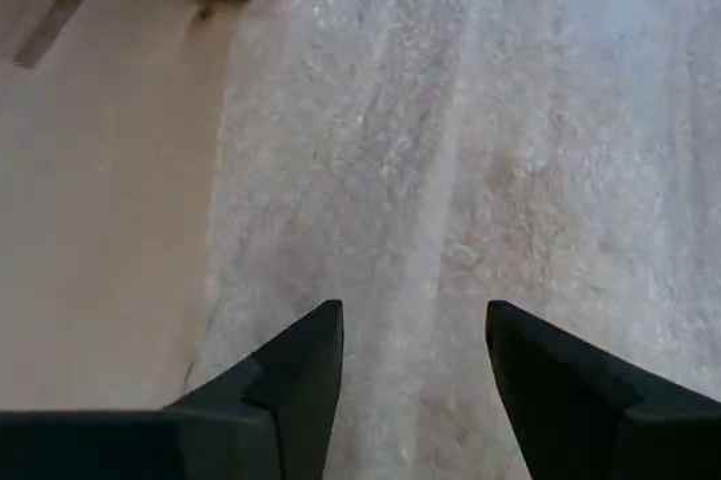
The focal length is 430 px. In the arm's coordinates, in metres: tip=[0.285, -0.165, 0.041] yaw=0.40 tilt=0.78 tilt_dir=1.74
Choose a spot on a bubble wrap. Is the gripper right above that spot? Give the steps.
Bubble wrap: pixel (510, 159)
Where the gripper would land: (383, 349)
Gap right in the picture ≈ 0.059 m
Gap up in the picture ≈ 0.087 m
Picture right, in the arm's axes = (cos(yaw), sin(yaw)) = (cos(0.40), sin(0.40)) = (0.921, 0.389)
Picture up, in the arm's axes = (-sin(yaw), cos(yaw)) = (-0.389, 0.921)
Move = gap right · picture right + gap up · picture up = 0.059 · (0.921, 0.389) + 0.087 · (-0.389, 0.921) = (0.020, 0.103) m
Goal = tip + move = (0.285, -0.165) + (0.020, 0.103) = (0.305, -0.062) m
Distance to move = √(0.020² + 0.103²) = 0.105 m
Lined up (within 0.02 m)? 0.105 ≥ 0.02, so no
